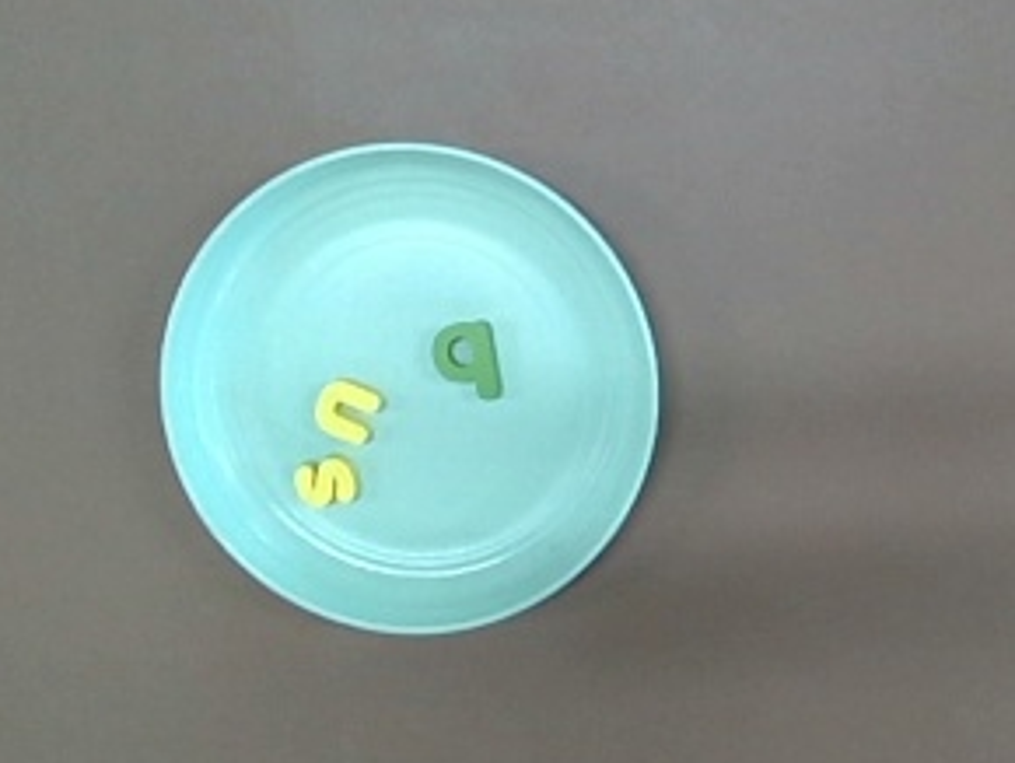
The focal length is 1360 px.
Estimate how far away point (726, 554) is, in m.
0.567
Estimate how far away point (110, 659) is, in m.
0.581
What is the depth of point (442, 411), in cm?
55.7
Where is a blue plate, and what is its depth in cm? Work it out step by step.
Position in the image: (404, 355)
Edge pixels: (162, 388), (656, 388)
Size in pixels = 656 - 162 = 494 px
Actual size ≈ 19.8 cm
Depth = focal length · actual size / size in pixels = 1360 · 19.8 / 494 = 54.5 cm
